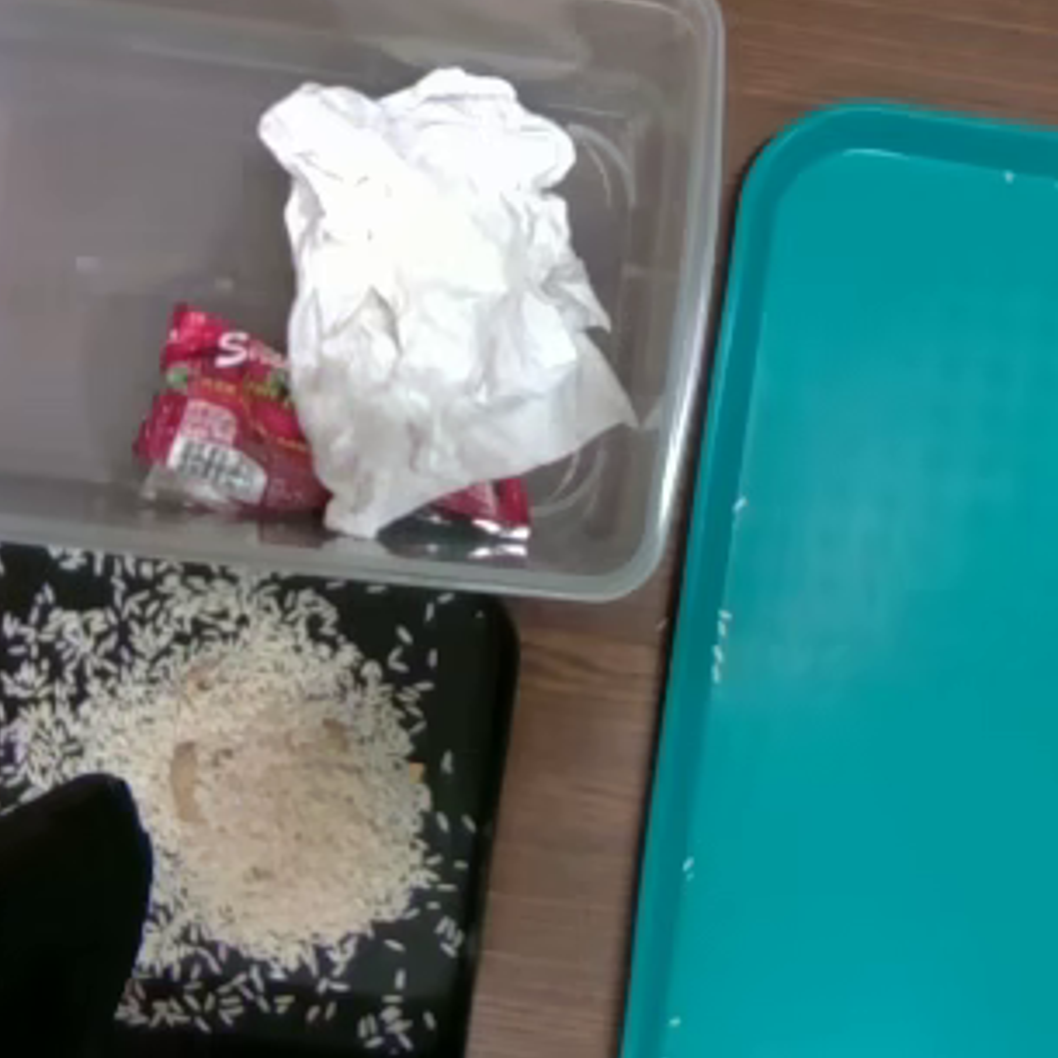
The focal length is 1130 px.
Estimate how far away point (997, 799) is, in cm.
41.9
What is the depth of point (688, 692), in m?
0.412
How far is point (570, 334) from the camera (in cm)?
38.7
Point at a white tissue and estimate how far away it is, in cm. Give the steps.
Location: (459, 390)
Edge pixels: (394, 95), (478, 481)
Size in the image = √((478 − 394)² + (481 − 95)²) = 395 px
Physical size ≈ 13.7 cm
Depth = focal length × physical size / size in the image = 1130 × 13.7 / 395 = 39.2 cm
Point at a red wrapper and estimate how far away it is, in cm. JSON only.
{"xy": [220, 449], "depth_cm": 37.7}
